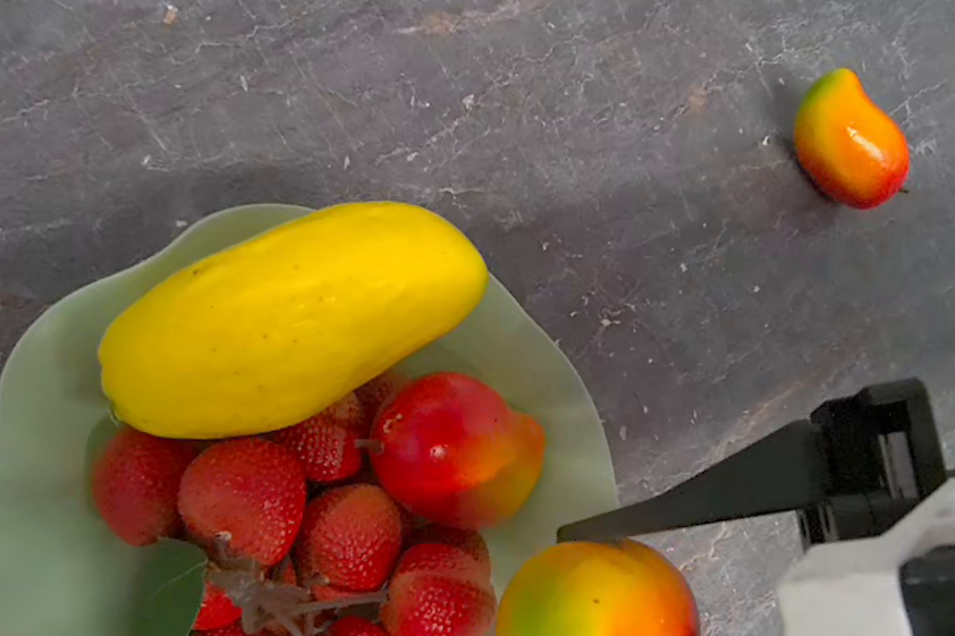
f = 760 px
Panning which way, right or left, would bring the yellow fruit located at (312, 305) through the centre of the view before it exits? Left.
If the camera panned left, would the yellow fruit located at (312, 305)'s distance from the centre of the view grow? No.
